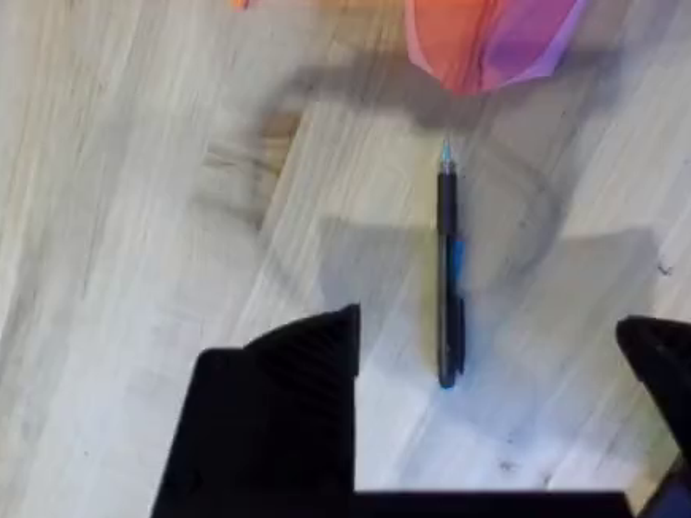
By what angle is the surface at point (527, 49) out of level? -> ~66 degrees.
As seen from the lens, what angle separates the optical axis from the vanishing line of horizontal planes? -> ~76 degrees.
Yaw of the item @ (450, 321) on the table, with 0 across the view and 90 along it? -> ~88 degrees.
